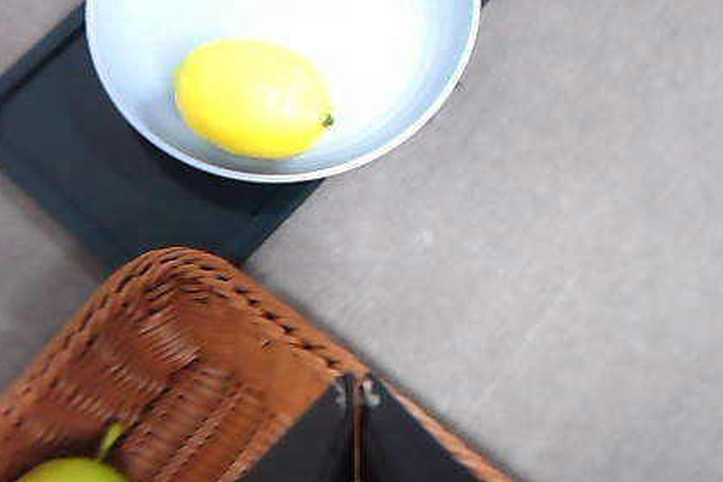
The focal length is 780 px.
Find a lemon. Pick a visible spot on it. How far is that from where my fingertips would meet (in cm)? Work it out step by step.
Where the fingertips would meet: at (356, 400), depth ≈ 13.3 cm
Lemon: at (250, 96), depth ≈ 36.1 cm
Ahead = object depth - fingertip depth = 36.1 - 13.3 = 22.8 cm
Right of the fingertips ≈ -4.9 cm
Down from the fingertips ≈ -9.5 cm
Total distance = √(ahead² + right² + down²) = √(22.8² + (-4.9)² + (-9.5)²) = 25.2 cm
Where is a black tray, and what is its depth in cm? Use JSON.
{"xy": [45, 122], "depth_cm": 42.1}
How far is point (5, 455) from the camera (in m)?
0.319
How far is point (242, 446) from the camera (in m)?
0.359
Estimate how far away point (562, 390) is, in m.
0.374
